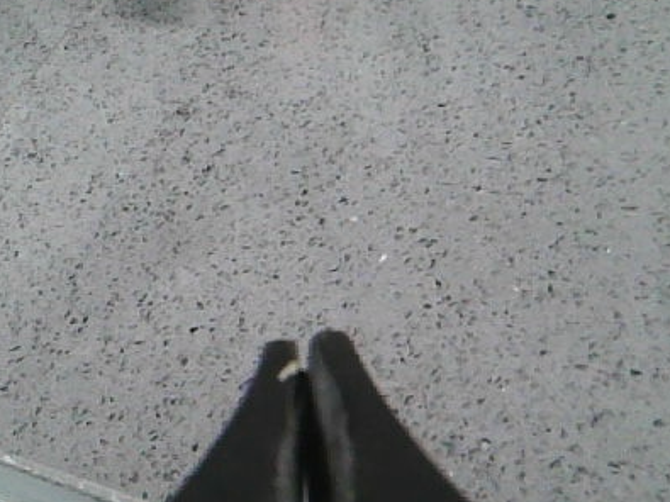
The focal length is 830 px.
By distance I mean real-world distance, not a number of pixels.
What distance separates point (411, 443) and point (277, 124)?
22.7 centimetres

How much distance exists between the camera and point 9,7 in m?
0.397

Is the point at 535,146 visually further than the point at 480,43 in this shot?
No

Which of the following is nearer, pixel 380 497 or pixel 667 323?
pixel 380 497

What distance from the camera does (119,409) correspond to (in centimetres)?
24.9

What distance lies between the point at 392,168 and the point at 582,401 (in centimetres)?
9.8

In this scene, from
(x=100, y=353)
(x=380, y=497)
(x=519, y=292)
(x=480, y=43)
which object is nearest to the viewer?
(x=380, y=497)

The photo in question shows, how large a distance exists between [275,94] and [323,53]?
0.086 feet

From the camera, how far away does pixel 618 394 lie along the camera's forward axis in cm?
21.6

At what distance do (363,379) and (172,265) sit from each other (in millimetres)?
184

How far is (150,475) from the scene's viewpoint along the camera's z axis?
234 millimetres

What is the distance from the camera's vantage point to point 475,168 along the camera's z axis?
26.8 centimetres

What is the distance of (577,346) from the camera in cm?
22.5

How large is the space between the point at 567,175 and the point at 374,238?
0.063 meters

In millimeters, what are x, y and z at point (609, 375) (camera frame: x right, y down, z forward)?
(70, 31, 219)

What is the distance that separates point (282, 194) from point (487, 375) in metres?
0.096

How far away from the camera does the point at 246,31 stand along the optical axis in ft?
1.117

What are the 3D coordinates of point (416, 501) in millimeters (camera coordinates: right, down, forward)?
(7, 22, 77)

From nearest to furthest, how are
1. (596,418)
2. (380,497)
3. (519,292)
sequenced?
(380,497), (596,418), (519,292)

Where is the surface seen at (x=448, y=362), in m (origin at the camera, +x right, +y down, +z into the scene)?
(0.031, 0.030, 0.232)

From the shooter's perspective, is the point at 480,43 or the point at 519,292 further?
the point at 480,43

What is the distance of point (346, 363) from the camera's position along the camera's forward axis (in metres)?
0.105

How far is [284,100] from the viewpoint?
1.016ft
